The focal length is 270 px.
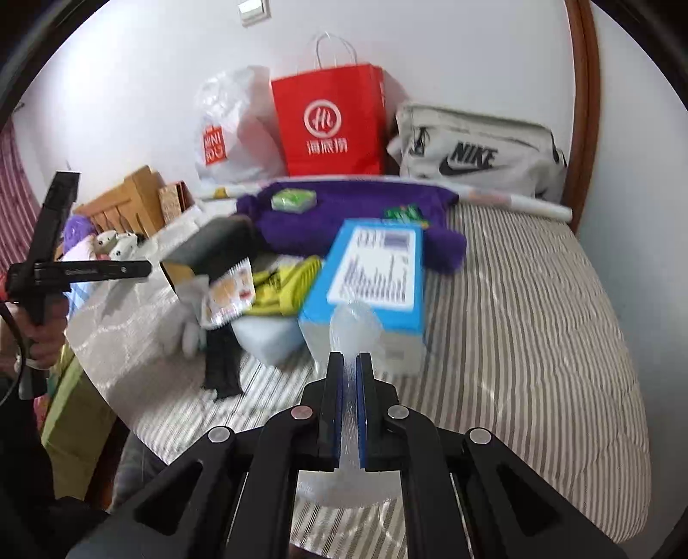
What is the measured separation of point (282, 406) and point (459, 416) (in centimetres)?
14.0

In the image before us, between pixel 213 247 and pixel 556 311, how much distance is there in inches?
16.07

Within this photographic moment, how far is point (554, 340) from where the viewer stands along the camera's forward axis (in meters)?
0.21

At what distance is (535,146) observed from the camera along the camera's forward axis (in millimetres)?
359

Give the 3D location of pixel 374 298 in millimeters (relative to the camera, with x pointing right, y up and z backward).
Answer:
(18, -4, -192)

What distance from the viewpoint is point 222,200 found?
0.59 metres

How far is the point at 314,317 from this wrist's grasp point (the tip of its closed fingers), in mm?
65

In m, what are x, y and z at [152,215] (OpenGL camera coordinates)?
(-0.818, 0.322, -0.846)

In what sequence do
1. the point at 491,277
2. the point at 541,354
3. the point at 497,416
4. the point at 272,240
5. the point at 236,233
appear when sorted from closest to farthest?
1. the point at 497,416
2. the point at 541,354
3. the point at 491,277
4. the point at 236,233
5. the point at 272,240

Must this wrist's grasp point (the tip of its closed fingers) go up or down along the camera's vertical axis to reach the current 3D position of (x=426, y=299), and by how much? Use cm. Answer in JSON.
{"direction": "up", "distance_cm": 2.9}

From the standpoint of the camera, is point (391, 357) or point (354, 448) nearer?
point (354, 448)

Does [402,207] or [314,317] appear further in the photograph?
[402,207]

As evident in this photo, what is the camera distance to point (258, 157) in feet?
1.78

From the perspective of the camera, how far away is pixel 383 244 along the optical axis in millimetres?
246

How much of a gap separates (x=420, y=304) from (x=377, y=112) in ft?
1.53

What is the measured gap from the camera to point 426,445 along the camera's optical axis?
0.06m

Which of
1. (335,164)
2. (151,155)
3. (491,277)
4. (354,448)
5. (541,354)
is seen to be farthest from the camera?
(151,155)

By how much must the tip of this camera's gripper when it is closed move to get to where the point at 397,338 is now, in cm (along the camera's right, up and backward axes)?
(3.1, 0.6, -4.6)

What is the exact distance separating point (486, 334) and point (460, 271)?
96 mm

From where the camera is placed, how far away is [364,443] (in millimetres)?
68

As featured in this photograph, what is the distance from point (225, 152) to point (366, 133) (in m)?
0.33

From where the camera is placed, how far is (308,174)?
0.57 metres

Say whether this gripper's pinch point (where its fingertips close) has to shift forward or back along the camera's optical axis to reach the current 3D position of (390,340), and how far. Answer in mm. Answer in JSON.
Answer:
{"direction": "forward", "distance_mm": 48}

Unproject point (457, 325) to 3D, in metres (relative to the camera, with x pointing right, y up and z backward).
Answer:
(0.105, -0.032, -0.241)

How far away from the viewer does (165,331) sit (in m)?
0.25

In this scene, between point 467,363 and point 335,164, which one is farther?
point 335,164

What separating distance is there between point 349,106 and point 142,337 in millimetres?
541
